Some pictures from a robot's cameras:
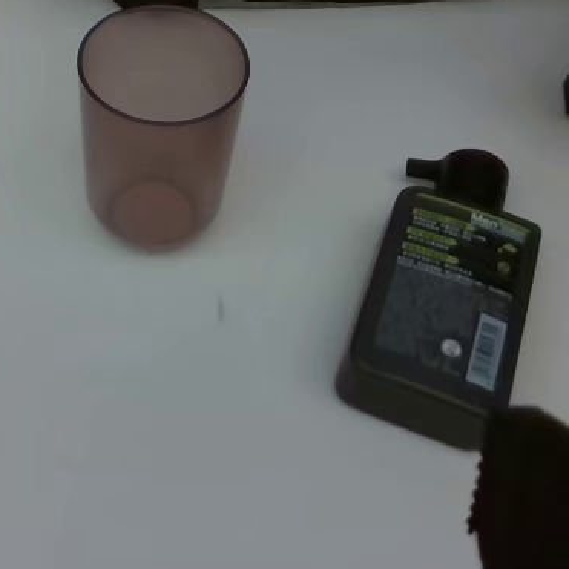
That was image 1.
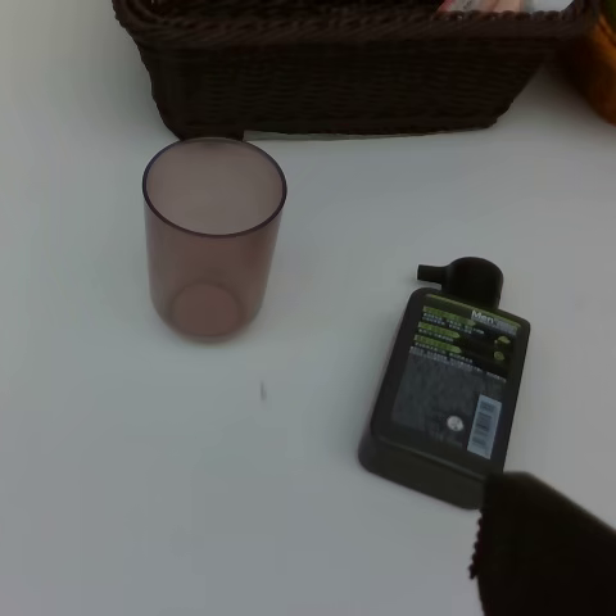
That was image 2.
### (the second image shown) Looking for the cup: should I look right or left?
left

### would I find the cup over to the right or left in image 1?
left

